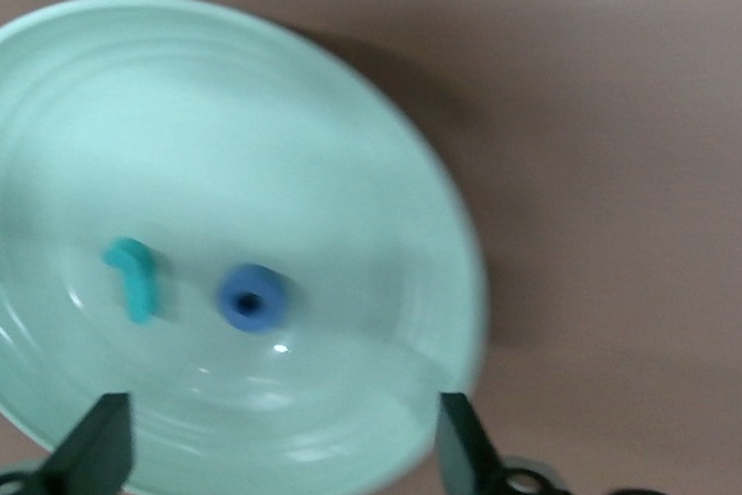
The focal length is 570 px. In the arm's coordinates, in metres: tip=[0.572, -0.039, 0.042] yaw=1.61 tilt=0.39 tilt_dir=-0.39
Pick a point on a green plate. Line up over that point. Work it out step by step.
Green plate: pixel (182, 127)
Spot straight below the gripper: (314, 312)
Offset right in the picture ≈ -0.043 m
Offset up in the picture ≈ 0.067 m
Picture right, in the arm's axes = (cos(yaw), sin(yaw)) = (cos(1.61), sin(1.61)) = (-0.039, 0.999)
Picture up, in the arm's axes = (-sin(yaw), cos(yaw)) = (-0.999, -0.039)
Move = offset right × picture right + offset up × picture up = -0.043 × (-0.039, 0.999) + 0.067 × (-0.999, -0.039) = (-0.065, -0.046) m
New position = tip + move = (0.572, -0.039) + (-0.065, -0.046) = (0.507, -0.085) m
Length of the move = √((-0.065)² + (-0.046)²) = 0.080 m
Lined up to begin with (within 0.02 m)? 0.080 ≥ 0.02, so no
